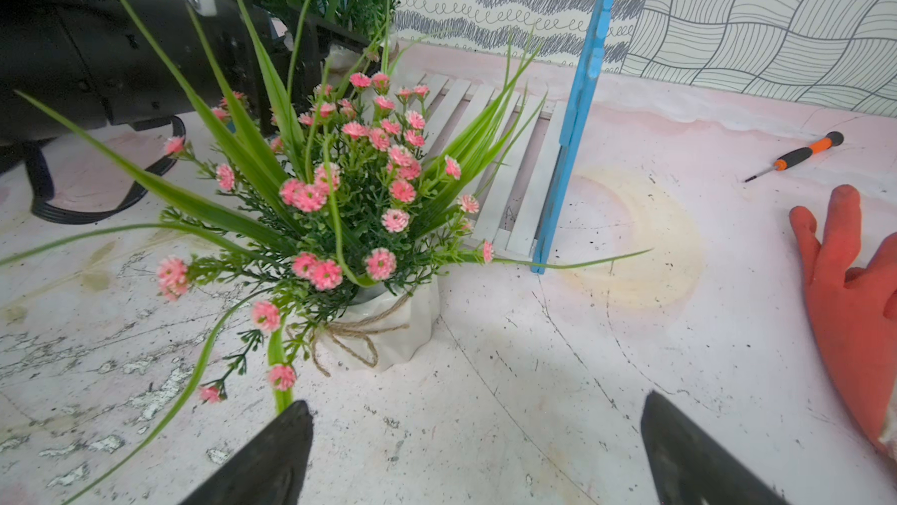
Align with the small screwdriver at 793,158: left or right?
The answer is right.
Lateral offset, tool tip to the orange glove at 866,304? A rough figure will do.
Roughly 28 cm to the right for the orange glove at 866,304.
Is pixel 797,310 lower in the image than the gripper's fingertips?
No.
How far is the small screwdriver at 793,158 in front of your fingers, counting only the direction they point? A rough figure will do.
Roughly 29 cm ahead of the tips.
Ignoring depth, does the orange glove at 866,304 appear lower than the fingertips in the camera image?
No.
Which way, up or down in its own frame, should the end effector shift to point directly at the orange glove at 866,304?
To aim directly at the orange glove at 866,304, the end effector must shift, in its own frame, down.
